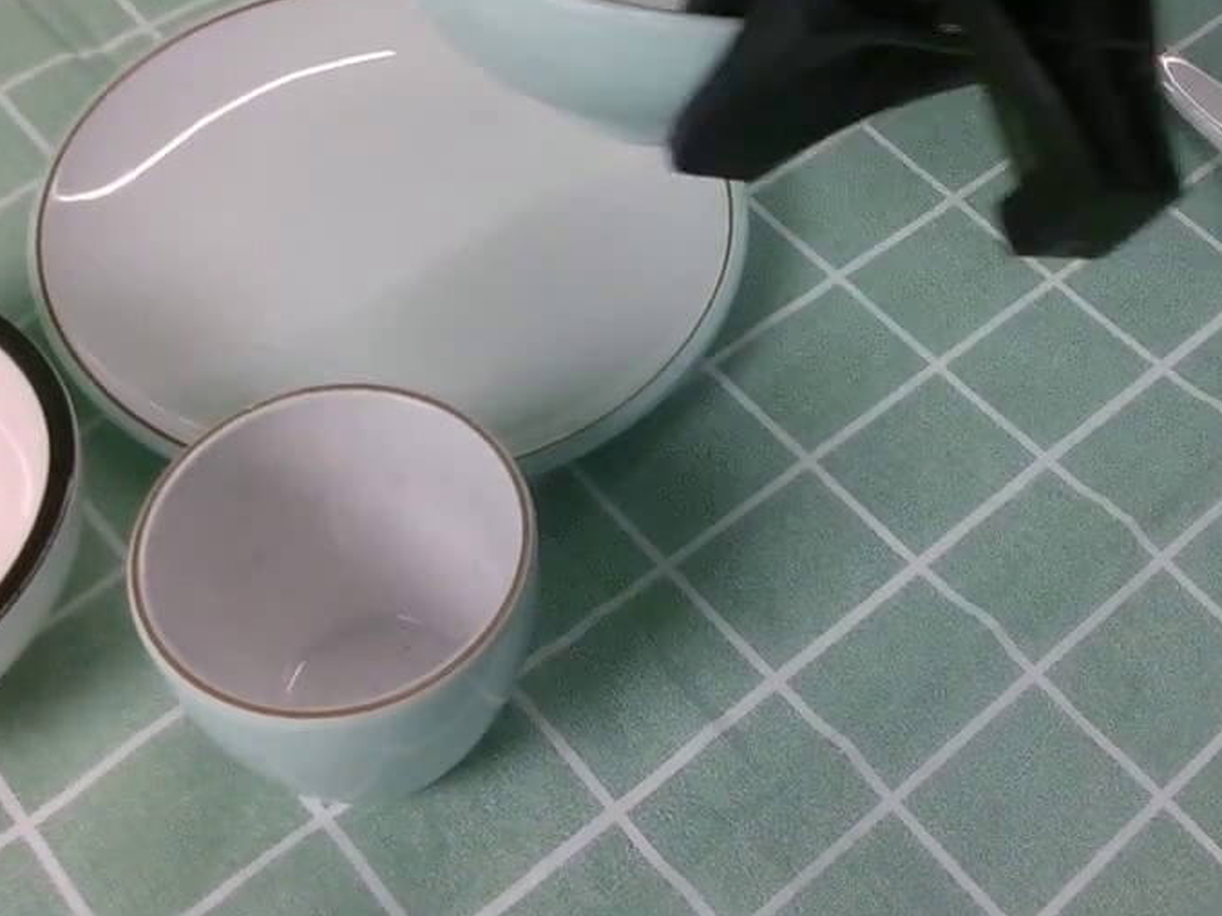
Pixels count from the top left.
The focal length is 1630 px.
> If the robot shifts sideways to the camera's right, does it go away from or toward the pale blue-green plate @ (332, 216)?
away from
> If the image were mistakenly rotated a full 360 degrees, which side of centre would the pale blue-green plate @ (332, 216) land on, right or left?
left
